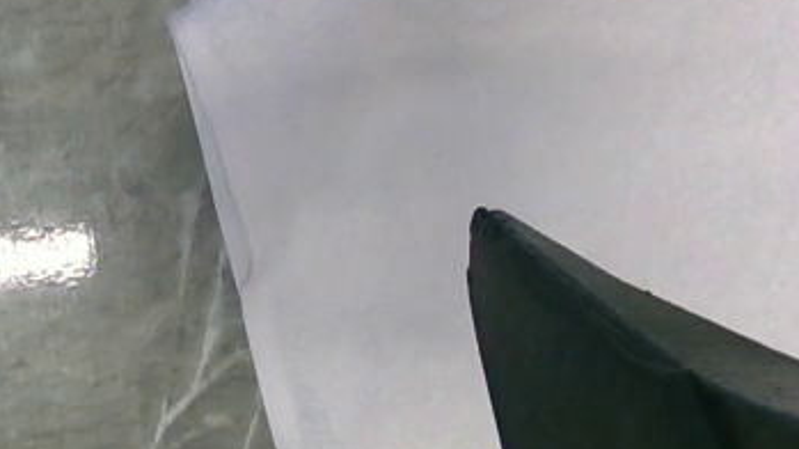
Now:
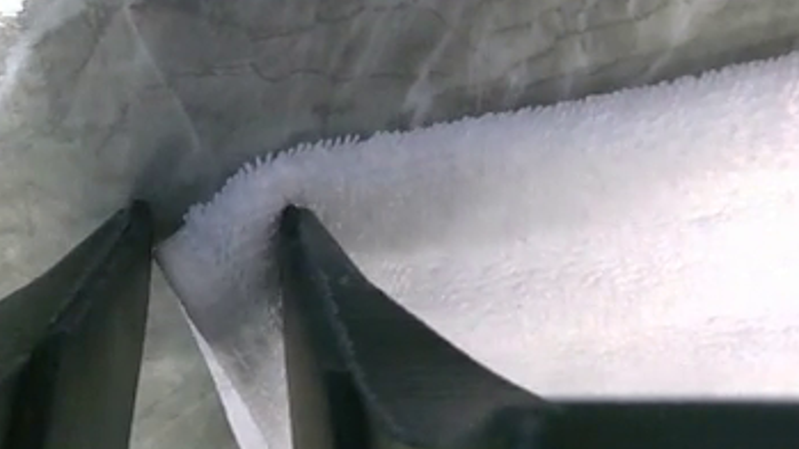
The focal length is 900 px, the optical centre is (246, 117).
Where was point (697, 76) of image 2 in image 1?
out of view
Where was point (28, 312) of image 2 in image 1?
on the gripper
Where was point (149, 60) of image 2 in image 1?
out of view
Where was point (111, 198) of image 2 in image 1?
out of view
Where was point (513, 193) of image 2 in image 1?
out of view
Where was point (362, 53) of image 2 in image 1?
out of view
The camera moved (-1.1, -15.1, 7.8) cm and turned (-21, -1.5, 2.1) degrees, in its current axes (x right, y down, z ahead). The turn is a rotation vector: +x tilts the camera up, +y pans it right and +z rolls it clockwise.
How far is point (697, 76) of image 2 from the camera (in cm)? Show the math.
Same point in image 1: out of view, so can't triangulate
Depth ≈ 14.2 cm
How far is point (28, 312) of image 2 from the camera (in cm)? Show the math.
Same point in image 1: it moves with the camera, so can't triangulate
Depth ≈ 9.6 cm
